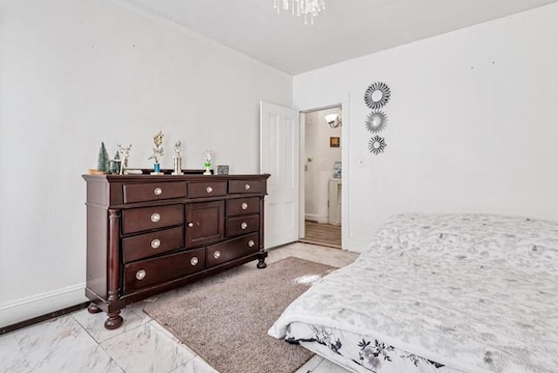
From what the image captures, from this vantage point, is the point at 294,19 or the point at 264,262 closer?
the point at 294,19

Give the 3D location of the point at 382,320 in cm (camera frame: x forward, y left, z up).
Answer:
(125, -48, -61)

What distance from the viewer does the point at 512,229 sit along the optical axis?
6.77 ft

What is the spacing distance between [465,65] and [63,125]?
12.1 ft

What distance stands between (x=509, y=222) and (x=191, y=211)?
2.68 m

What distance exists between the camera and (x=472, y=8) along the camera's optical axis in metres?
2.34

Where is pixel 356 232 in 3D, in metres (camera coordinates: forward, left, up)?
(3.62, -1.04, -0.60)

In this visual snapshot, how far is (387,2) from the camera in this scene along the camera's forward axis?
2293 mm

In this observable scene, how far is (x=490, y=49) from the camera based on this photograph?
8.33ft

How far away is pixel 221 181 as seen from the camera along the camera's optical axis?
2.61 meters

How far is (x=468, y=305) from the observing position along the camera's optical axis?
4.43ft

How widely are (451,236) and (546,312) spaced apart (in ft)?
3.10

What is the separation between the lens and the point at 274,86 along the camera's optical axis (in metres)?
3.93

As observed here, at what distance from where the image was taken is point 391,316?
50.1 inches

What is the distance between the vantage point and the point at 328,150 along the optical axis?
6.19 metres

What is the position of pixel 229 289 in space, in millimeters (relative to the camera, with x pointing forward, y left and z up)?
(2491, 425, -897)

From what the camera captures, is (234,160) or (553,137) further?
(234,160)

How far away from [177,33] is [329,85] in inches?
80.2

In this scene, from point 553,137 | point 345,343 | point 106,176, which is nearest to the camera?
point 345,343

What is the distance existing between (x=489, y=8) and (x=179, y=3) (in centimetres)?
282

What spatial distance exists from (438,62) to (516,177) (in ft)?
4.70

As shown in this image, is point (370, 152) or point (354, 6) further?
point (370, 152)

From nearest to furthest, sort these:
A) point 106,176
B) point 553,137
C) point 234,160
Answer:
point 106,176 < point 553,137 < point 234,160
